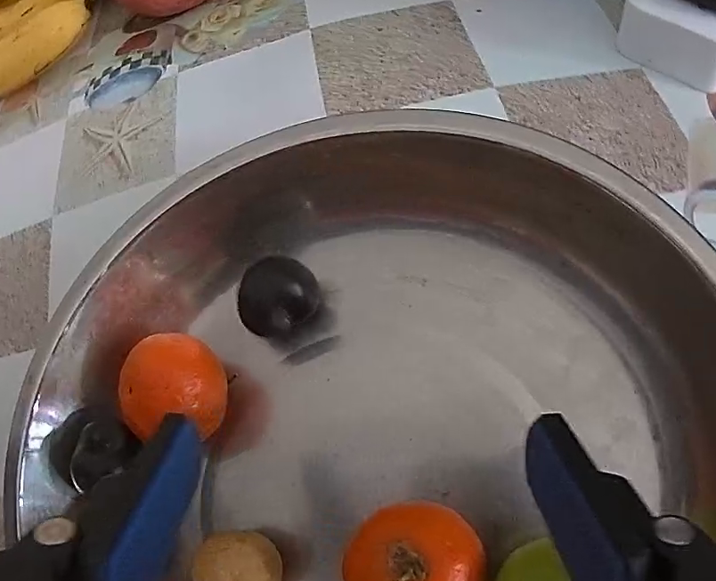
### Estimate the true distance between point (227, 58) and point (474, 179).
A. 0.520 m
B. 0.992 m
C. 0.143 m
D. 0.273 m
C

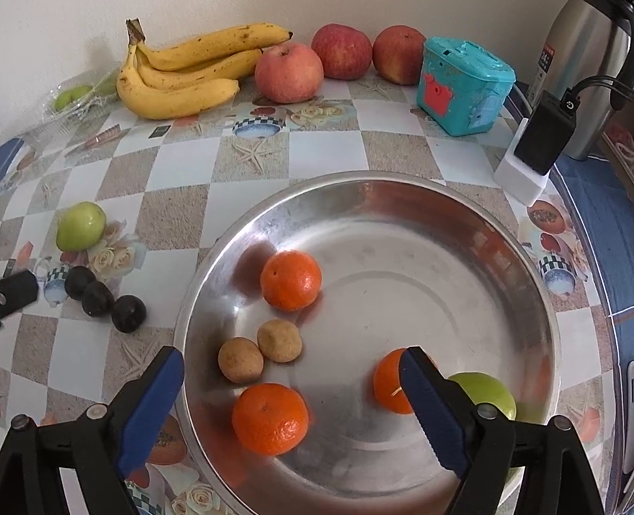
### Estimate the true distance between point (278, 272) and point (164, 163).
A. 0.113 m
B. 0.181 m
B

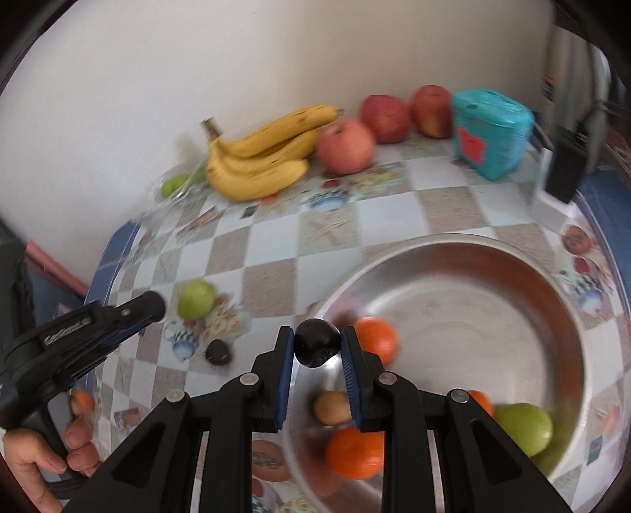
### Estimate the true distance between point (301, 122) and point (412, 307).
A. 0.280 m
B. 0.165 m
A

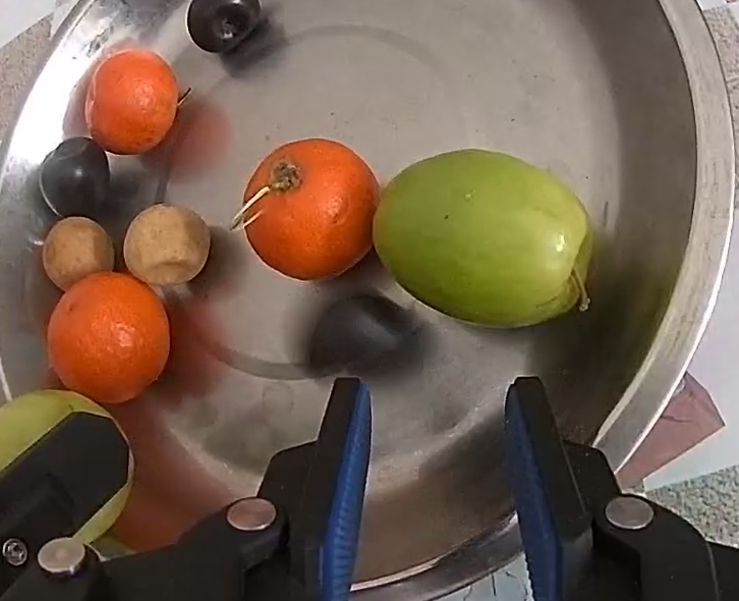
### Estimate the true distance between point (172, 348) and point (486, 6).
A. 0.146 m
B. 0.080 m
A

